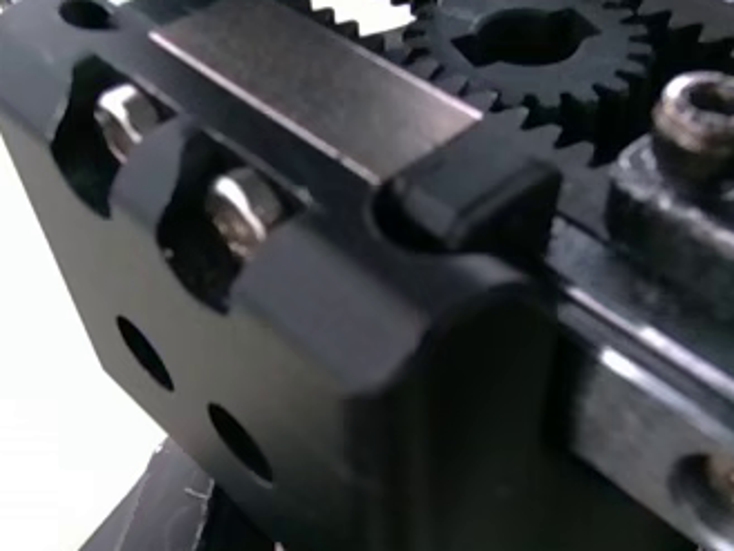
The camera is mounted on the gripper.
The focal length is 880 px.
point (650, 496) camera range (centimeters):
4.8
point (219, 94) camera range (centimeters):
5.3
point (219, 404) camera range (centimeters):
5.2
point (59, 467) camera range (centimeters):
10.6
